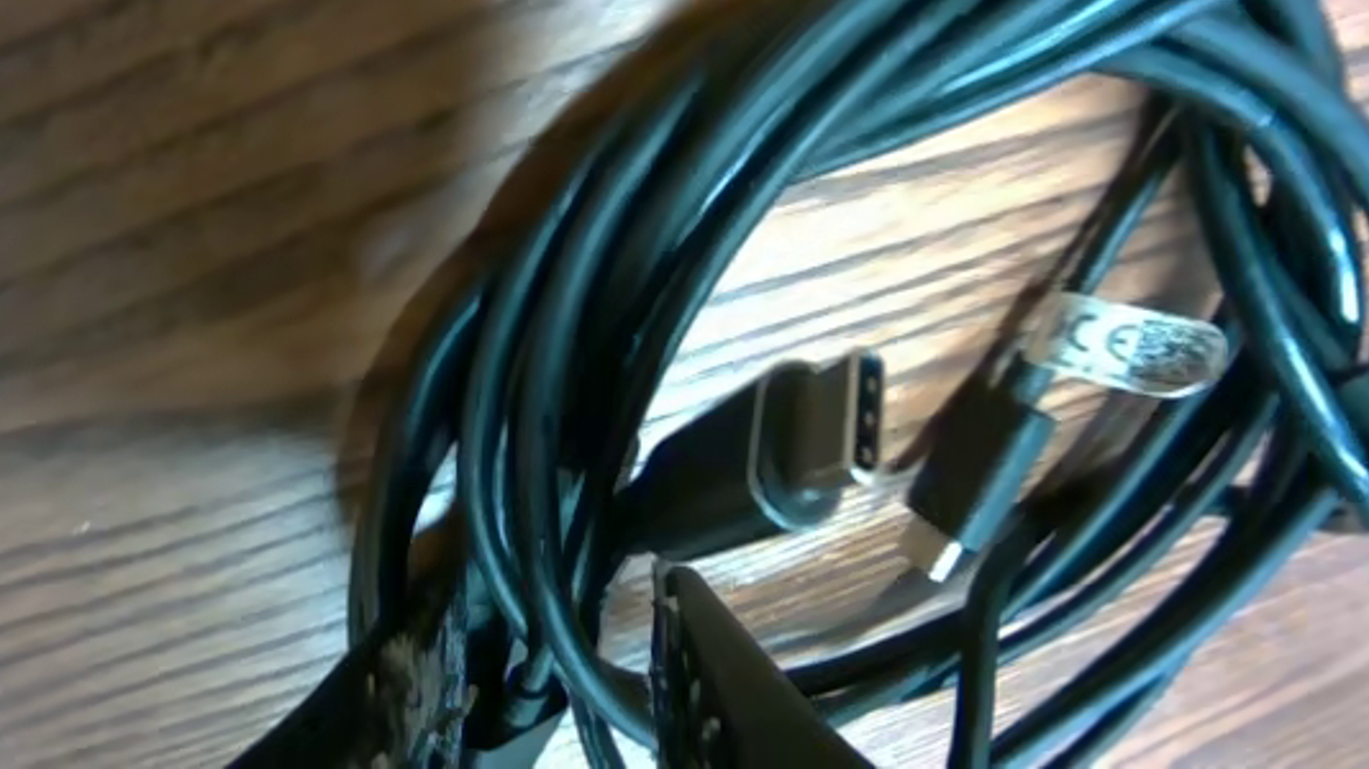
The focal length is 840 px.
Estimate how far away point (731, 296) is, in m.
0.102
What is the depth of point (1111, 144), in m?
0.105
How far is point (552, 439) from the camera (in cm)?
8.8
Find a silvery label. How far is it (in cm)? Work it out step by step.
Location: (1136, 347)
Edges: (1115, 388), (1133, 305)
Size in pixels = sqrt((1133 - 1115)^2 + (388 - 305)^2) = 85 px
Real size: about 1.1 cm
Depth = focal length * real size / size in pixels = 840 * 1.1 / 85 = 10.9 cm
